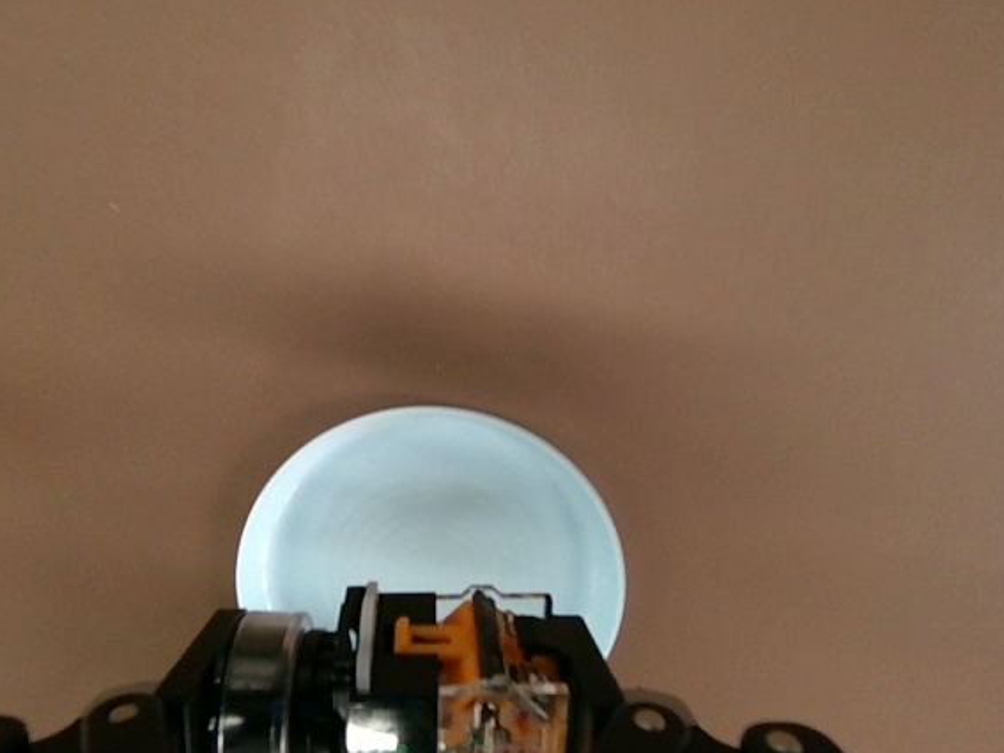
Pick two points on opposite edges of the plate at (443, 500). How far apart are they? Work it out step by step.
Real size ≈ 17.0 cm
Opposite edges: (253, 507), (617, 537)
Size in pixels = sqrt((617 - 253)^2 + (537 - 507)^2) = 365 px
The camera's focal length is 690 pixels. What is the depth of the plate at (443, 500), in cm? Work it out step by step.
Depth = focal length * real size / size in pixels = 690 * 17.0 / 365 = 32.1 cm
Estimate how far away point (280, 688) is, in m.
0.119
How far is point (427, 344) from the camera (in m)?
0.314
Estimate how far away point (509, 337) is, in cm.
31.2
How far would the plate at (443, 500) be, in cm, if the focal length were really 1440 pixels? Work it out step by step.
Depth = focal length * real size / size in pixels = 1440 * 17.0 / 365 = 67.1 cm
